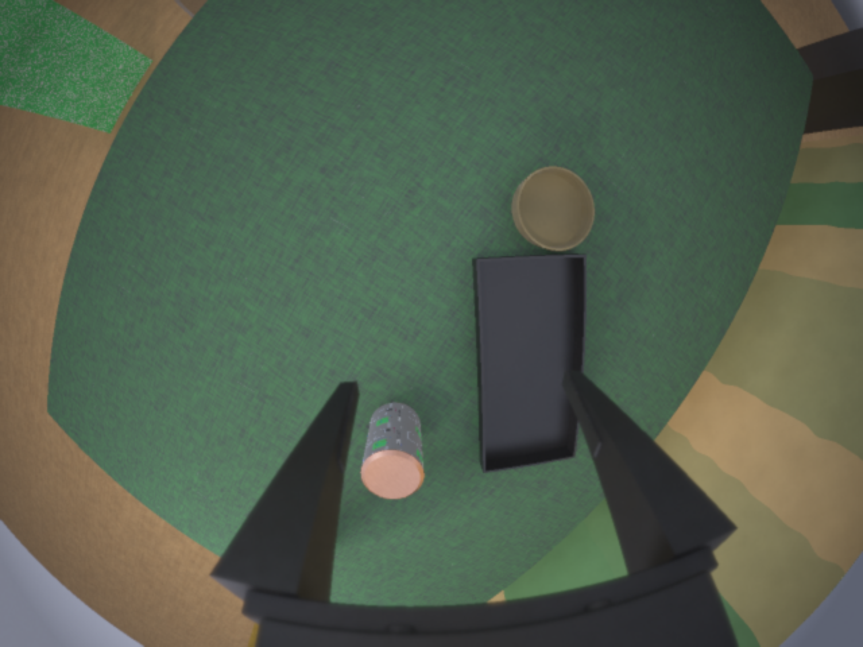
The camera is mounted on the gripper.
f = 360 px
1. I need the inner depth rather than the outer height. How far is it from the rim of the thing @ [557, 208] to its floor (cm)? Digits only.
2.6
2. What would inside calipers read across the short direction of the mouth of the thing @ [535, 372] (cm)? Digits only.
13.1
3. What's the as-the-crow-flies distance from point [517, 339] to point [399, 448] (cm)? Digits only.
20.2
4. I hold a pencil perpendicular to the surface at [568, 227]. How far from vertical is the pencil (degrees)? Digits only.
1
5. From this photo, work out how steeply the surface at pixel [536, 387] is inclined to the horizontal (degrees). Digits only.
0
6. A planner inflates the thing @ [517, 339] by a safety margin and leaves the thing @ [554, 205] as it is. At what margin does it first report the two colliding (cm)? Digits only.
0.6
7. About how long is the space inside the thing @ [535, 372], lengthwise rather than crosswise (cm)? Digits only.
27.9
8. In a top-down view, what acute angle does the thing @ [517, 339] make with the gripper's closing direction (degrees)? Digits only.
88
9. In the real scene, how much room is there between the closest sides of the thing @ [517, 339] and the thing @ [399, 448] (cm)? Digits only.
7.9
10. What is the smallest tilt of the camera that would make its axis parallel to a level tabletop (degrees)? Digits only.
77
